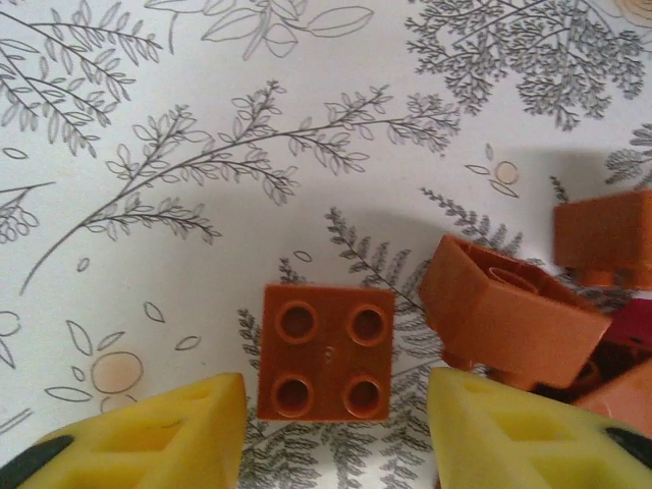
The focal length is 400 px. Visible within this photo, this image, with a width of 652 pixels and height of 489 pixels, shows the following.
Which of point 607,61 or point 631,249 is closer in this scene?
point 631,249

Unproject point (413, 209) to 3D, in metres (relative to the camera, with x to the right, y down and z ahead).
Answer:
(0.025, -0.011, 0.118)

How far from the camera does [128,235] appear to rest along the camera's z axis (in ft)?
0.348

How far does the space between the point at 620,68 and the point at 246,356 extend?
0.492ft

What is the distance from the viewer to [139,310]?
0.346 feet

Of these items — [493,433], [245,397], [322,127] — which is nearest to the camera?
[493,433]

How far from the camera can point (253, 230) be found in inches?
4.36

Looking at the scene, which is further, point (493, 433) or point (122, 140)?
point (122, 140)

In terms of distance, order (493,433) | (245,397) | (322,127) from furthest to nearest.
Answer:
(322,127)
(245,397)
(493,433)

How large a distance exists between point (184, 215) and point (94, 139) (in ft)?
0.103

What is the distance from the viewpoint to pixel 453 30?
0.399 feet

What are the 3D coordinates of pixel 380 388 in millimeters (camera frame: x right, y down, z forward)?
(12, 32, 90)

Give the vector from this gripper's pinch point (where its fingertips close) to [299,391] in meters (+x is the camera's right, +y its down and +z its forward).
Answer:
(-0.009, -0.001, -0.005)

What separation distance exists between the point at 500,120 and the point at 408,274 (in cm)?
5.7

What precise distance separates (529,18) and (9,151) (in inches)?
6.17

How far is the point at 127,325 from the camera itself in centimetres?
10.5

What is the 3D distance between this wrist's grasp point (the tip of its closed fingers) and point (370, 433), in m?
0.029

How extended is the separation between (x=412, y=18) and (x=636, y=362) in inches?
4.43

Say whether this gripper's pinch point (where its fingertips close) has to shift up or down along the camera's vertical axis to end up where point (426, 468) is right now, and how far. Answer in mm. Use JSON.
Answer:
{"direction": "down", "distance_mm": 31}

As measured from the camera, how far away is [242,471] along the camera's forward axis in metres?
0.108

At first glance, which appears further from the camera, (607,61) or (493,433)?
(607,61)

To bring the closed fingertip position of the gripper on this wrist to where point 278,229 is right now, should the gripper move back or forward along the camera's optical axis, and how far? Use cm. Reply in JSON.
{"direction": "forward", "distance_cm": 1.8}

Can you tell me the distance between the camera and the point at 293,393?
0.292ft

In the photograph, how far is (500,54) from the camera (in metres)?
0.124

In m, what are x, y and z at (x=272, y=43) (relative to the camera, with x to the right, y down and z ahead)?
(-0.016, -0.058, 0.114)

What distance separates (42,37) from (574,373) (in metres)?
0.157

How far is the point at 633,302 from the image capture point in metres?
0.125
